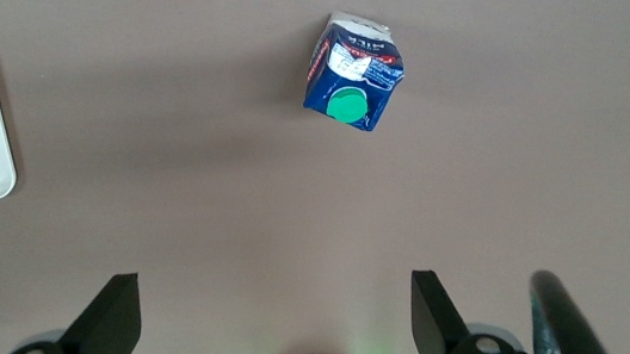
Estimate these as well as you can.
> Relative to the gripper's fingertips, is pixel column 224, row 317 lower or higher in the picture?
lower
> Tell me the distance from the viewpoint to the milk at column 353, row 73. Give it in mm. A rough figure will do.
380 mm
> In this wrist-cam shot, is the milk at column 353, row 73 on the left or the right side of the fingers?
right
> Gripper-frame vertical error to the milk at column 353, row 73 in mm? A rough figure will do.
up 66 mm
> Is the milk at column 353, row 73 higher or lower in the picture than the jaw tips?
higher
